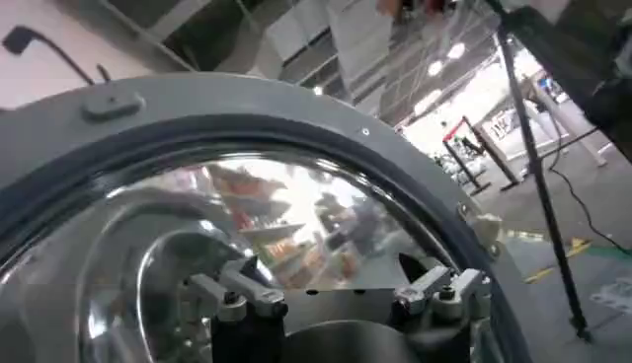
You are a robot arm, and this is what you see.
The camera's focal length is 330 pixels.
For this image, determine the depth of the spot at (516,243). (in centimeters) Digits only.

205.4

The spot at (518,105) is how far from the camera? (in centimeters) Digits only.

98.2

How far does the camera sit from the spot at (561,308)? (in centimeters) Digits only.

116.2

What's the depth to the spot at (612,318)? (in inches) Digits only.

37.8

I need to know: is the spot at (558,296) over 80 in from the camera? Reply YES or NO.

NO

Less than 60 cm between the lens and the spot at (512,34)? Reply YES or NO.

NO

